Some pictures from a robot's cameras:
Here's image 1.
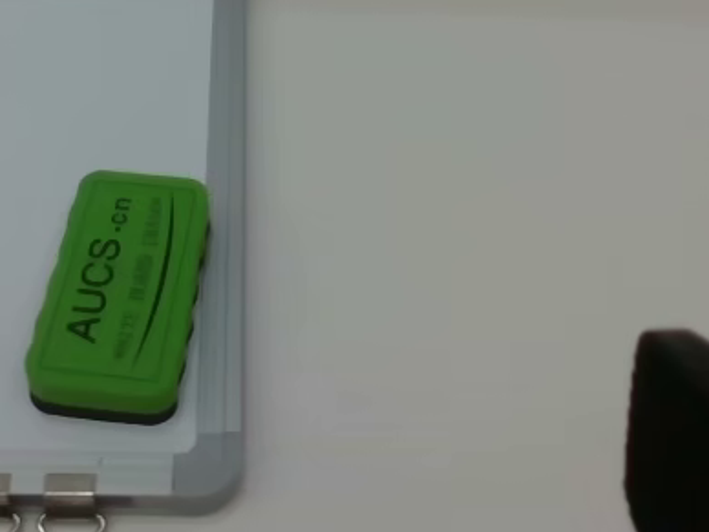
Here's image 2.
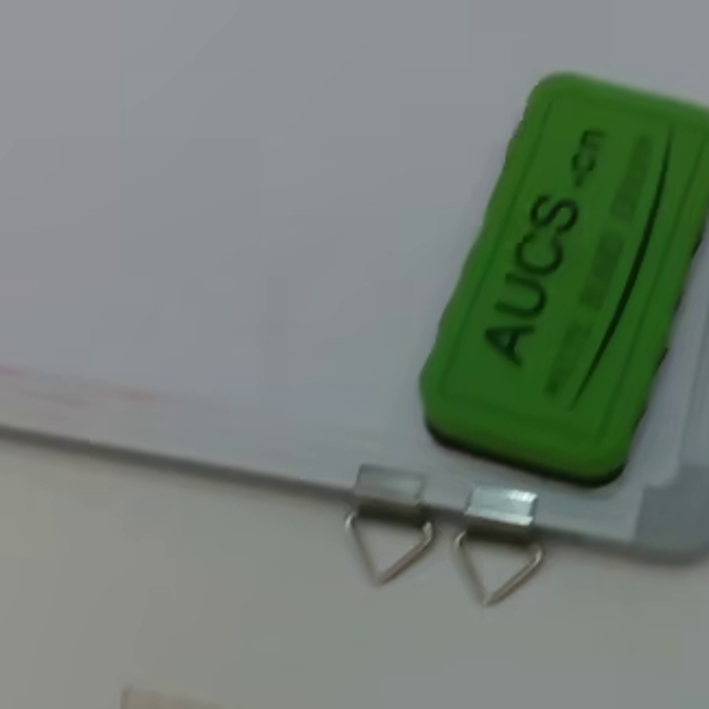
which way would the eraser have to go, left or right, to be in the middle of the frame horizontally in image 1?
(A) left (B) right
B

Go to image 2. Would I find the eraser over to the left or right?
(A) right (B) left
A

